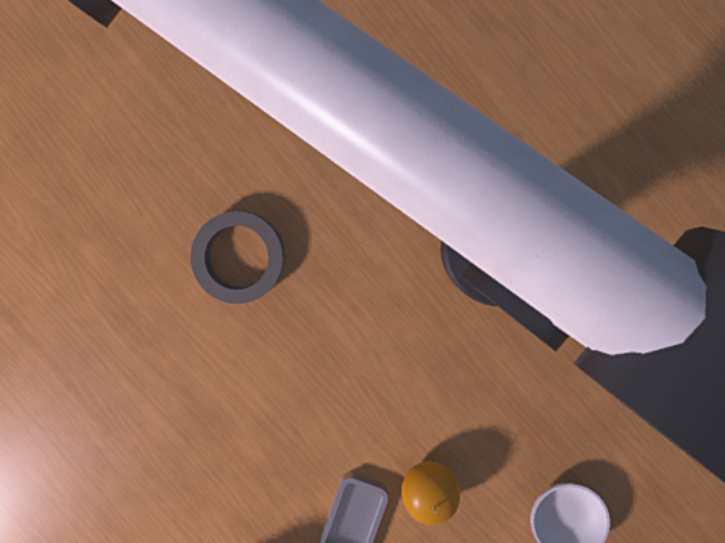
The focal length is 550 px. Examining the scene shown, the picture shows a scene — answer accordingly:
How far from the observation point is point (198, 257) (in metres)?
0.637

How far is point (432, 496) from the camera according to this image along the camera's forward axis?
629 millimetres

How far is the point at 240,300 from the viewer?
64.3 cm

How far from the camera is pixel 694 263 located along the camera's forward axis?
308 mm

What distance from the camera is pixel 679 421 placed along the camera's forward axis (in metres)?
0.288

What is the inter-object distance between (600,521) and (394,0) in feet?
2.166

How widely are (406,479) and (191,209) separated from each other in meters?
0.408

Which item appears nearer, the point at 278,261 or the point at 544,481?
the point at 278,261

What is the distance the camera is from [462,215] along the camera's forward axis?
0.999 ft

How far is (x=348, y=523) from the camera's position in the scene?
694 mm

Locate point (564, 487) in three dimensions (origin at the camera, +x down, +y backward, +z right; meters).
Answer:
(0.248, -0.663, 0.233)

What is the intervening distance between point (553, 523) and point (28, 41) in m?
0.863

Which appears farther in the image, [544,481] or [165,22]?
[544,481]

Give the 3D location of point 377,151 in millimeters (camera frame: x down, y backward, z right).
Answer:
(-68, -305, 9)

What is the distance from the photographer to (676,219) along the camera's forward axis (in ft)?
2.137

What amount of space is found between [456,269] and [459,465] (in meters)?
0.245

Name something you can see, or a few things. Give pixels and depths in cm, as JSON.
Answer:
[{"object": "tray", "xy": [354, 517], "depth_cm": 69.4}, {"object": "bowl", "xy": [569, 521], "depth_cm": 69.0}]
